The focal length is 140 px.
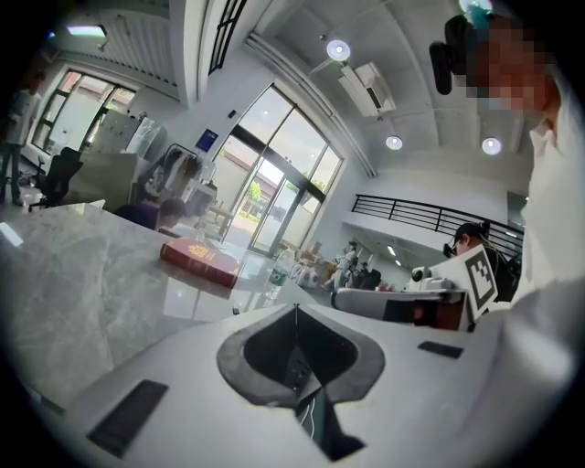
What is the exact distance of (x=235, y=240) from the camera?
11.137ft

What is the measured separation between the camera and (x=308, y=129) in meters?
3.562

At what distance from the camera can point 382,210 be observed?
4022 millimetres

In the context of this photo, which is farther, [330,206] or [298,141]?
[330,206]

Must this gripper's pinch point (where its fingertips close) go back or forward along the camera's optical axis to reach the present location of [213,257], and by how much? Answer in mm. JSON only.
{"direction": "forward", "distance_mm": 363}

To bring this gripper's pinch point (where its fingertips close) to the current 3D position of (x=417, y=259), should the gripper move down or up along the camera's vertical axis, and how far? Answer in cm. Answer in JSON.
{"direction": "down", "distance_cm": 72.0}

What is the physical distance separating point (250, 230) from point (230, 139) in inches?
92.60

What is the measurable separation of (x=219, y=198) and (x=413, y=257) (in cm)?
605.4

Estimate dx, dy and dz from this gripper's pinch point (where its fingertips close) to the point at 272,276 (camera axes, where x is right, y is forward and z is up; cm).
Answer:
(-9.0, 39.4, -9.8)

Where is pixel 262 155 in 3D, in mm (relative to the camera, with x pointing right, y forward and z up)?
(-808, 3154, 2048)

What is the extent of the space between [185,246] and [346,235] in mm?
4934

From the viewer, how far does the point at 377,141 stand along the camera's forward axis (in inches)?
152.97

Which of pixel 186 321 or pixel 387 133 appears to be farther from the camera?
pixel 387 133

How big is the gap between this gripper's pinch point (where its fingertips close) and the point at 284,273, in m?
0.407

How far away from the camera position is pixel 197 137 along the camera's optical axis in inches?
81.18

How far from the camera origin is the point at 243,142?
2821 millimetres

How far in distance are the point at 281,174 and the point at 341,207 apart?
7.370 ft

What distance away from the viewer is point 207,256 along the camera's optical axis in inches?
18.00

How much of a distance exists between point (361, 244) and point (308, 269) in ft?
9.277

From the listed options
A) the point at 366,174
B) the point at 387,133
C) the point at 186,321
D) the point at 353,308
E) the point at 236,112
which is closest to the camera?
the point at 353,308

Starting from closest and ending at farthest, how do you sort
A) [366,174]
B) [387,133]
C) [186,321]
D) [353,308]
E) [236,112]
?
1. [353,308]
2. [186,321]
3. [236,112]
4. [387,133]
5. [366,174]

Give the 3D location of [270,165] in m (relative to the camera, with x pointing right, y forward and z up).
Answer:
(-0.651, 3.383, 1.873)

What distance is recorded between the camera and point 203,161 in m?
2.085

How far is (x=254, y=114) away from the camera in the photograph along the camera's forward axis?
8.902ft

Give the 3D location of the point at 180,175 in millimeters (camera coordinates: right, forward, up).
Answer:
(-1949, 1846, 1037)

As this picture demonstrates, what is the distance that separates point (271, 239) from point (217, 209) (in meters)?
1.688
